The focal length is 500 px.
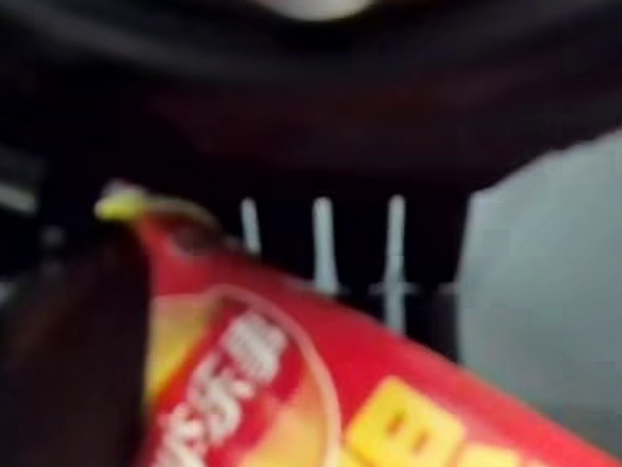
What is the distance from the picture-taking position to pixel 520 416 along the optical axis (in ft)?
0.225

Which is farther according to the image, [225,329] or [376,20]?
[225,329]

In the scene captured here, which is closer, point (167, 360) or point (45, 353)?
point (45, 353)

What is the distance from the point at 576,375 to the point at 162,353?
0.597 ft

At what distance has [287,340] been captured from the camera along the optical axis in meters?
0.077

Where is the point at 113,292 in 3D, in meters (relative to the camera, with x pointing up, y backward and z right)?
(-0.008, -0.065, -0.025)

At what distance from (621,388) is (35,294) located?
21.6cm

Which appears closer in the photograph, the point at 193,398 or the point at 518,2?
the point at 518,2

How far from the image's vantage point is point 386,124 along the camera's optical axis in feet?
0.181

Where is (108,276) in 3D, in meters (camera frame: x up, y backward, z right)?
(-0.006, -0.063, -0.025)

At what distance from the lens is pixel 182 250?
0.291 ft

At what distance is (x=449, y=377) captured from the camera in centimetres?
7.2

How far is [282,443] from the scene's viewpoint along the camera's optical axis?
70 mm

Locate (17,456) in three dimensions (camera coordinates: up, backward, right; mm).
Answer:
(-26, -58, -34)

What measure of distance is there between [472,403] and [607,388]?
0.163m

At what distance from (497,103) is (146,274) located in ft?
0.164

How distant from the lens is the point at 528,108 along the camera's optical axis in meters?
0.055

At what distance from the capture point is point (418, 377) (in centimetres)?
7.1

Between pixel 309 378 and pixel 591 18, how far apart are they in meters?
0.056

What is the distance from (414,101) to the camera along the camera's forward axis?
0.053 meters
